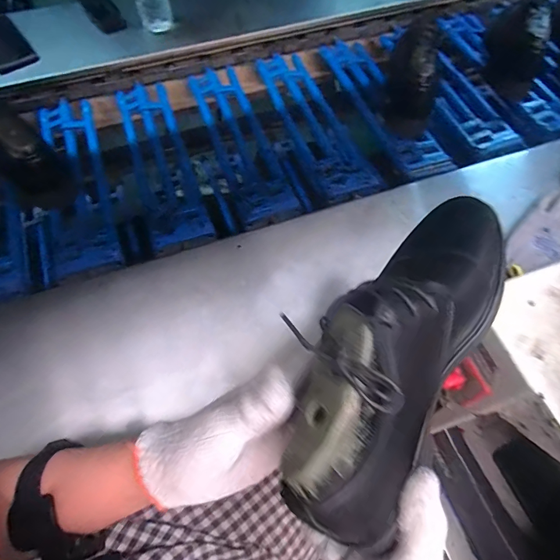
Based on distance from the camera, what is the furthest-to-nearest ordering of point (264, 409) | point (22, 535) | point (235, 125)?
1. point (235, 125)
2. point (22, 535)
3. point (264, 409)

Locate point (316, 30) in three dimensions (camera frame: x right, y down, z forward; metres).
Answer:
(0.078, -0.532, 0.835)

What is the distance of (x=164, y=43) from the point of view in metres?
0.816

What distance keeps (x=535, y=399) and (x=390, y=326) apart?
173 millimetres

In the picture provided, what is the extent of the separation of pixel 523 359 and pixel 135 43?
906mm

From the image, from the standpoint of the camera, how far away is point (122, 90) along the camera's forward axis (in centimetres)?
75.9

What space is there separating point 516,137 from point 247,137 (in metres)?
0.480

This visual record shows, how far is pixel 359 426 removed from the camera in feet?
0.713

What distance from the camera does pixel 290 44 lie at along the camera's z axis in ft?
2.689

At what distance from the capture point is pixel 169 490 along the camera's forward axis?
255mm

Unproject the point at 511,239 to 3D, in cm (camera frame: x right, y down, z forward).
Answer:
(32.3, -5.7, 54.9)

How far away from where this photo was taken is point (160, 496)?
10.07 inches

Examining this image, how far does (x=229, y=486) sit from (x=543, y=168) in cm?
66.2

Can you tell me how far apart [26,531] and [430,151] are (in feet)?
2.368

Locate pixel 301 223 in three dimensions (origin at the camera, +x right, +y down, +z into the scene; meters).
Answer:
(0.031, -0.081, 0.556)

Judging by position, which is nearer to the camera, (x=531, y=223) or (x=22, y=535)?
(x=22, y=535)

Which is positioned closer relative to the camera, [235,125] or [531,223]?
[531,223]

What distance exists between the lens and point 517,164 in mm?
634

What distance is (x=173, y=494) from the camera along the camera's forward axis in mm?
257

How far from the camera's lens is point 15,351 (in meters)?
0.482

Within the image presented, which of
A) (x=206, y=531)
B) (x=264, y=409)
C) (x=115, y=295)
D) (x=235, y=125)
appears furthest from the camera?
(x=235, y=125)

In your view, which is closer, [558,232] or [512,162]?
[558,232]

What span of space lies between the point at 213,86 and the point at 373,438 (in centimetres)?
73.2
